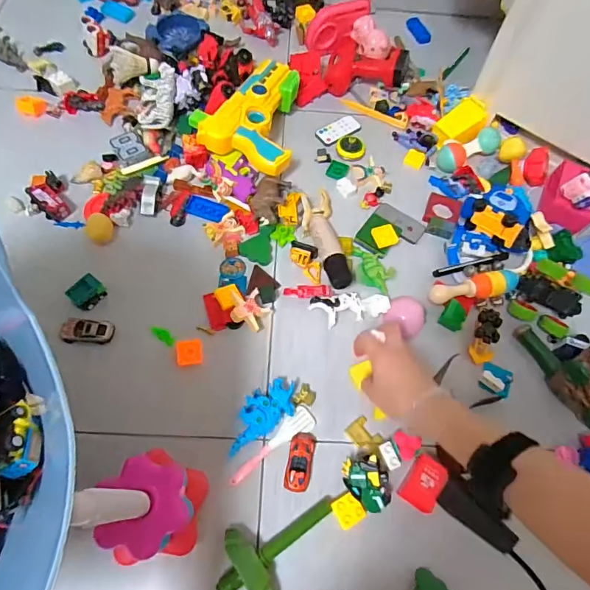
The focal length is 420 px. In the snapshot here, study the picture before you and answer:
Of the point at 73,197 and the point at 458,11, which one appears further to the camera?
the point at 458,11

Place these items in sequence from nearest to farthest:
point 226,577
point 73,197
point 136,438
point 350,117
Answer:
point 226,577 < point 136,438 < point 73,197 < point 350,117

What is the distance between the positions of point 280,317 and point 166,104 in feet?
1.453

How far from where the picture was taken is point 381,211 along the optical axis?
0.703m

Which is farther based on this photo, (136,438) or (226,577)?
(136,438)

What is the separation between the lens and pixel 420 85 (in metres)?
0.814

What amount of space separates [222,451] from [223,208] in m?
0.373

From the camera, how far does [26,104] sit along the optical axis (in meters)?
0.768

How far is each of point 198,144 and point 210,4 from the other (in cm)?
44.2

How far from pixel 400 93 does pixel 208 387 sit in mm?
654

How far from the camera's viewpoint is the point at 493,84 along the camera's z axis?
2.370ft

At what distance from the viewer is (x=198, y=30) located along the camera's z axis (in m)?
0.843

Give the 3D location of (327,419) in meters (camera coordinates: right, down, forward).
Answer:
(0.044, 0.168, 0.567)

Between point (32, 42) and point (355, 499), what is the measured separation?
1040 millimetres

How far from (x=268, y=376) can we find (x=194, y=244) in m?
0.239

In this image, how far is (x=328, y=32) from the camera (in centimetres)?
86.1

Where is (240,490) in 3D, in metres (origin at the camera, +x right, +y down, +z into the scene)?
(-0.066, 0.238, 0.508)

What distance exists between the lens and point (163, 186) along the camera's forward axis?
2.313ft

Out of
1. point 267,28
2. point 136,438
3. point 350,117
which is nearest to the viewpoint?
point 136,438

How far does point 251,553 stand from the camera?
1.532ft

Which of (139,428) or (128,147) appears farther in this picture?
(128,147)

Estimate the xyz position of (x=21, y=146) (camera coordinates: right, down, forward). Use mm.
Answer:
(-485, -264, 762)

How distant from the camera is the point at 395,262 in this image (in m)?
0.661
